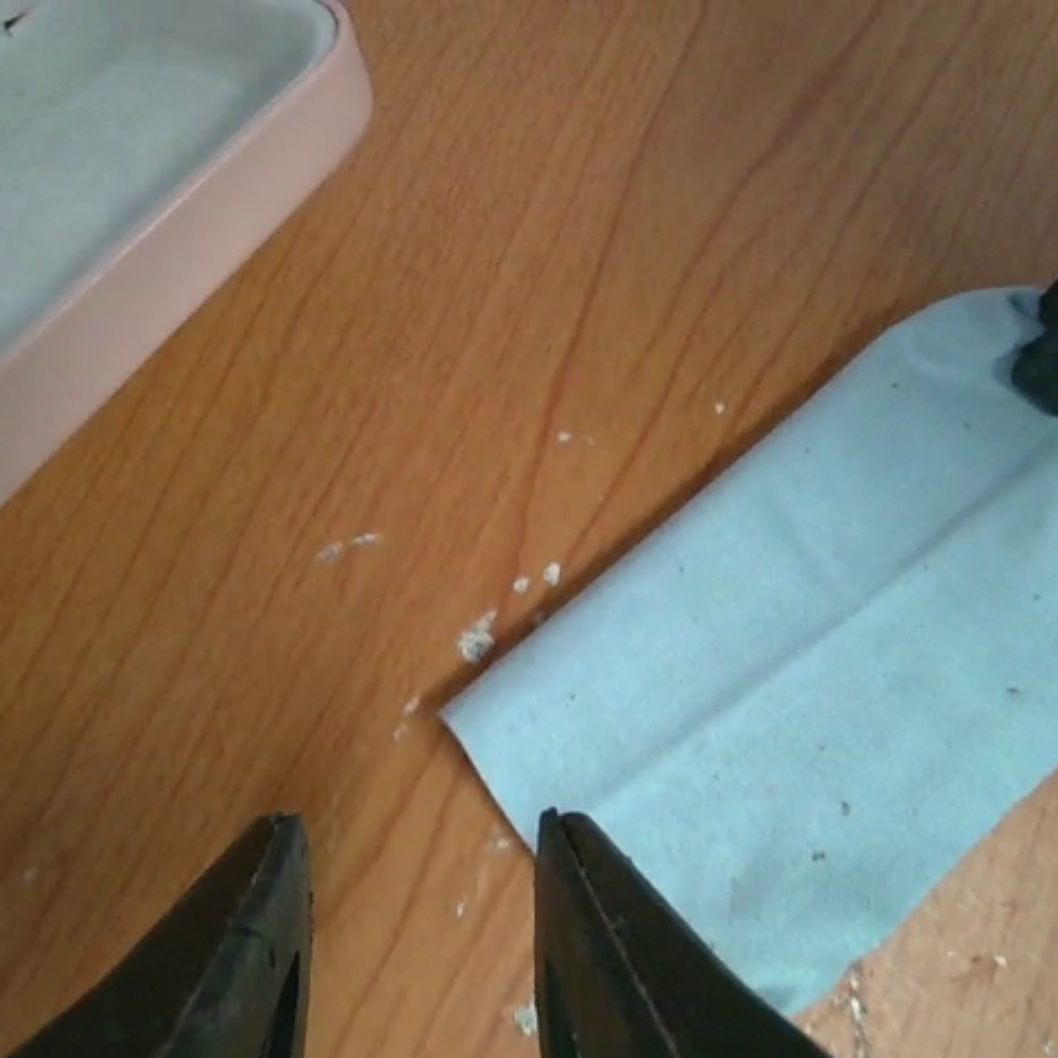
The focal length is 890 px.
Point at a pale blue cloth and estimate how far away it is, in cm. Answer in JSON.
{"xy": [796, 703], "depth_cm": 14.3}
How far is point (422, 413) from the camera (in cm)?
15.2
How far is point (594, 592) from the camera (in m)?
0.144
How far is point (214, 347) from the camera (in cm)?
15.2
